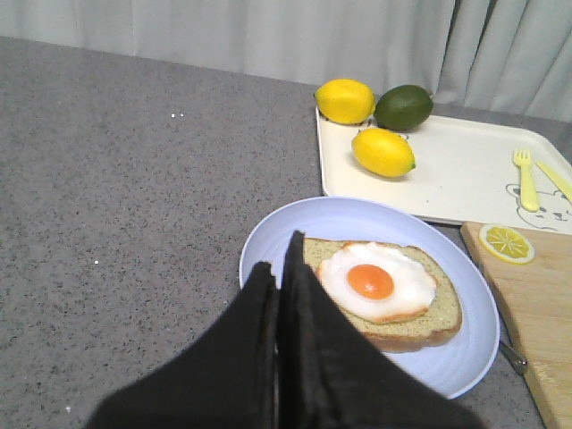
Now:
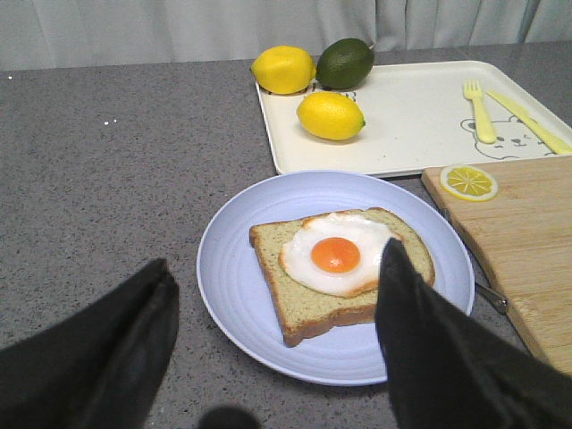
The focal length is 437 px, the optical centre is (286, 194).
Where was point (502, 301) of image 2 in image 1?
[522, 362]
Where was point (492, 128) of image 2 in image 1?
[536, 197]
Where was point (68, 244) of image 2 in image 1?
[123, 216]
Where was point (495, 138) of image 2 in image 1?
[538, 208]
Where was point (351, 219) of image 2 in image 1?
[390, 252]
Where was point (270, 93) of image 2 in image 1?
[327, 119]
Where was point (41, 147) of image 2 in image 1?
[112, 124]
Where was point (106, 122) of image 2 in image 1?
[173, 115]
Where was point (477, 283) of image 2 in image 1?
[500, 340]
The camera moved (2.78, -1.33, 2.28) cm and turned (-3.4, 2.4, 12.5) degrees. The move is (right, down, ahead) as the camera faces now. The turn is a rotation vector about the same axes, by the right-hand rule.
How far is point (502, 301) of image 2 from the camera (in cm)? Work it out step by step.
Match in image 1: (522, 362)
Lens distortion: small
Without the rotation = (522, 362) rotated by (3.4, -2.4, -12.5) degrees = (522, 279)
Parallax in y = 279 - 301 = -22 px
Pixels from centre = 279 - 194 = 85 px
Depth = (focal length · move down - pixels from centre · move ahead) / parallax = (437 · (-1.33) - 85 · 2.28) / (-22) = (-581.21 - 193.8) / (-22) = -775.01 / (-22) = 35.2 cm
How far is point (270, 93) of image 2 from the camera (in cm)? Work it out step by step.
Match in image 1: (327, 119)
Lens distortion: small
Without the rotation = (327, 119) rotated by (3.4, -2.4, -12.5) degrees = (289, 87)
Parallax in x = 289 - 270 = 19 px
Pixels from centre = 289 - 286 = 3 px
Depth = (focal length · move right - pixels from centre · move ahead) / parallax = (437 · 2.78 - 3 · 2.28) / 19 = (1214.86 - 6.84) / 19 = 1208.02 / 19 = 63.6 cm
